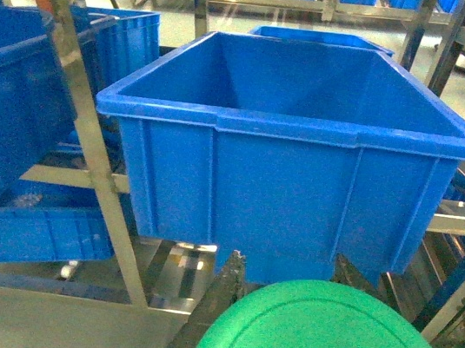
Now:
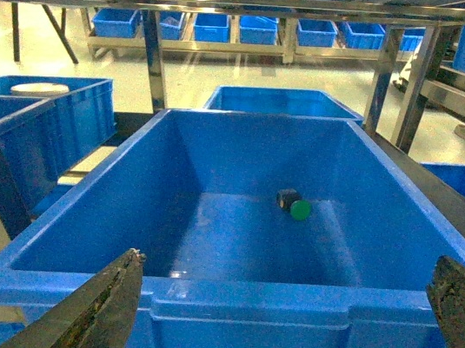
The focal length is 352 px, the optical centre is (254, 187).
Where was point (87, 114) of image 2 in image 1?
[138, 42]
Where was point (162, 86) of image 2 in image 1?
[206, 22]
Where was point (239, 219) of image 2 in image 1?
hidden
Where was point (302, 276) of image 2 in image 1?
hidden
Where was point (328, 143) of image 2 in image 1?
[358, 73]
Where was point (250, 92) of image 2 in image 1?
[288, 33]
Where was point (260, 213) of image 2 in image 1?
hidden
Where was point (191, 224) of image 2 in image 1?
hidden
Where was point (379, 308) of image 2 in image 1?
[380, 135]
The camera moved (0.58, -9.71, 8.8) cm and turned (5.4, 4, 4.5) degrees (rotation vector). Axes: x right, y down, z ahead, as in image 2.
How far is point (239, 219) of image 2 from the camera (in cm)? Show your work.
Match in image 1: hidden, so can't triangulate
Depth by eye ≈ 63.2 cm
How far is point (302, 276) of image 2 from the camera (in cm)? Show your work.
Match in image 1: hidden, so can't triangulate
Depth by eye ≈ 51.1 cm
